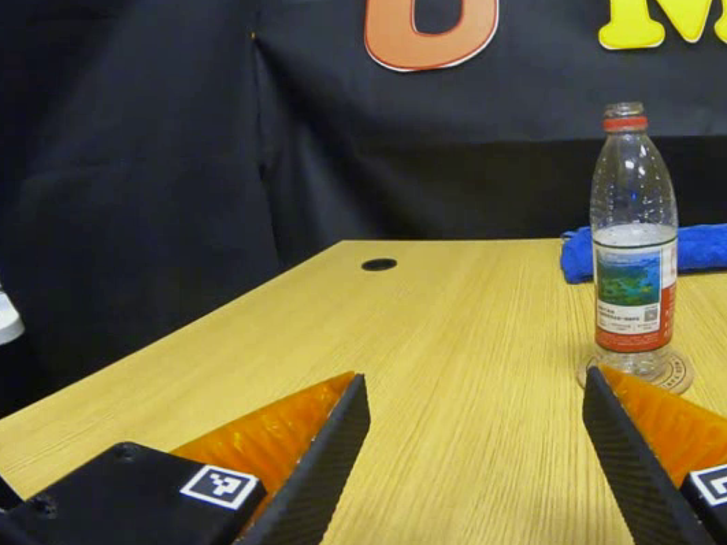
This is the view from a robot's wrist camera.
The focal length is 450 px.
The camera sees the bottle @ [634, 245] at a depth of 0.225m.
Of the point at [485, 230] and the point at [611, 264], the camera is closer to the point at [611, 264].
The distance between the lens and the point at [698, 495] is 0.058m.
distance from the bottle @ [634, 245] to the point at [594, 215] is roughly 0.034m
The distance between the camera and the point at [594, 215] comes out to 0.240m.
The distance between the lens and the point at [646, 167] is 0.210m.
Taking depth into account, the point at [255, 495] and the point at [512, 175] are 0.681m apart.
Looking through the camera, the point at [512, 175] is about 0.664m away.
